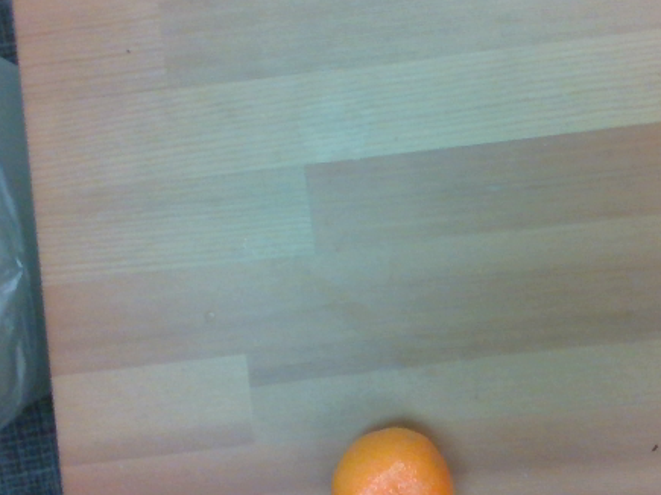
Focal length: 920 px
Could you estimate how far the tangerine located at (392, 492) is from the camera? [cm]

About 36.1 centimetres.

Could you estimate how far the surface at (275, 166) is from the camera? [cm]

About 39.5 centimetres.

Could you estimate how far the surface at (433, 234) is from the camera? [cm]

About 39.0 centimetres.

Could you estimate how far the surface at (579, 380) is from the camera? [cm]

About 38.5 centimetres.

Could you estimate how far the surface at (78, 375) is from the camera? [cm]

About 40.3 centimetres.

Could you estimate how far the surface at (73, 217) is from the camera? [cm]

About 40.3 centimetres.

